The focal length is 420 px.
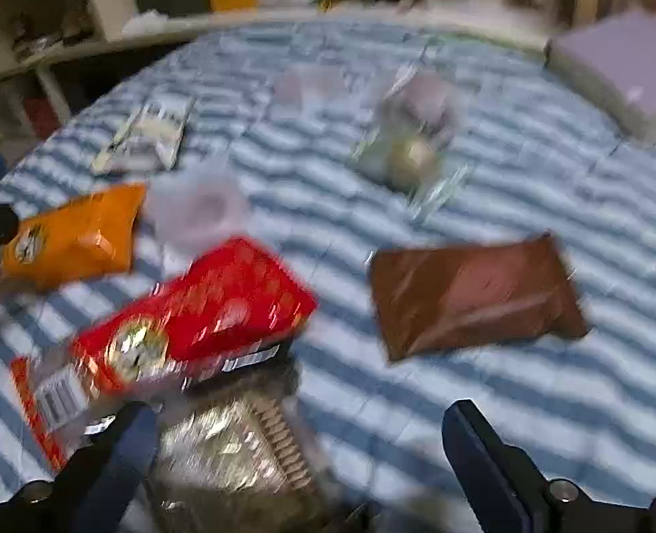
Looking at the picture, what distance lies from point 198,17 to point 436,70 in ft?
1.345

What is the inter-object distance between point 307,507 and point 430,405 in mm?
57

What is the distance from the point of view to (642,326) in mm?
133

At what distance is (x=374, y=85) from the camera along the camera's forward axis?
249 millimetres

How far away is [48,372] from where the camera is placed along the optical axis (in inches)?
4.80

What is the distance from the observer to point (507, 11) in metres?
0.327

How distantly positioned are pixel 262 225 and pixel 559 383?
0.139 meters

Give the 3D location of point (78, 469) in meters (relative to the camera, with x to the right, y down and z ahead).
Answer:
(-0.051, 0.041, 0.067)

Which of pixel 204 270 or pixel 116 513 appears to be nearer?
pixel 116 513

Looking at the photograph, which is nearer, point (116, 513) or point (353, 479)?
point (116, 513)

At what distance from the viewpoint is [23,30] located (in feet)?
2.478

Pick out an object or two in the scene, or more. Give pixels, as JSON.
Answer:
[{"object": "clear dark-filled packet", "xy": [239, 476]}]

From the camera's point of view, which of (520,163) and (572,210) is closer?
(572,210)

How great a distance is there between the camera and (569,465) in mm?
109

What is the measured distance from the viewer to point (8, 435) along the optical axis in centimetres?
12.6

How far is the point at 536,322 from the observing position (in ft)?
0.451

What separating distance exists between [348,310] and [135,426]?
90 millimetres

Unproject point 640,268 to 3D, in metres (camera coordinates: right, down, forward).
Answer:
(0.142, -0.002, 0.149)
